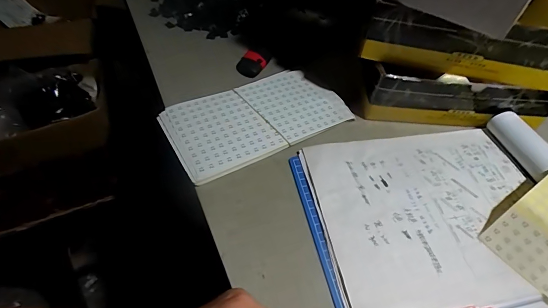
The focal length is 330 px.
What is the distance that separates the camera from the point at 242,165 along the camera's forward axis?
0.390 m

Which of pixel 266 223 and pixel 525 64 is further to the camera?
pixel 525 64

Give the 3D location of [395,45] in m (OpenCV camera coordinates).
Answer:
(0.148, -0.132, 0.401)

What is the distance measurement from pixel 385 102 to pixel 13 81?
0.813m

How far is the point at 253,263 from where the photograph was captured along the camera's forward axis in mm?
320

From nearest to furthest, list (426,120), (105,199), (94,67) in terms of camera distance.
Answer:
(426,120), (105,199), (94,67)

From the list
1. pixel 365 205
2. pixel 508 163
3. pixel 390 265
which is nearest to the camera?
pixel 390 265

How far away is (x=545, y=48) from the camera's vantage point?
370mm

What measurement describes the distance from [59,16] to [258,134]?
987mm

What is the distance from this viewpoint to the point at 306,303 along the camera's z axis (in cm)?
30.0

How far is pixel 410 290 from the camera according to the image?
304 millimetres

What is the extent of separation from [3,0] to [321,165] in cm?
104.1

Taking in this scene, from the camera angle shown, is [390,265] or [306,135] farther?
[306,135]

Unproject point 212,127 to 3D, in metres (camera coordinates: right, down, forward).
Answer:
(-0.078, -0.034, 0.416)

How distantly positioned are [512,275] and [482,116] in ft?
0.720

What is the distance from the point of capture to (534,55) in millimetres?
376

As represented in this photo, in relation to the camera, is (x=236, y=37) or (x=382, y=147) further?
(x=236, y=37)

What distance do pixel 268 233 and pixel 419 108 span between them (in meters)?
0.265

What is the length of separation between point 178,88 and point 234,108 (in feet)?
0.565

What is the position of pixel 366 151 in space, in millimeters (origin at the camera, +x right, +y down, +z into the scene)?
(116, -3, 416)

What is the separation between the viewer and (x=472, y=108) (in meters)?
0.436

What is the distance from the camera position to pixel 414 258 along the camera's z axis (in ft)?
1.069

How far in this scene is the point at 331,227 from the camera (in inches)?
13.59
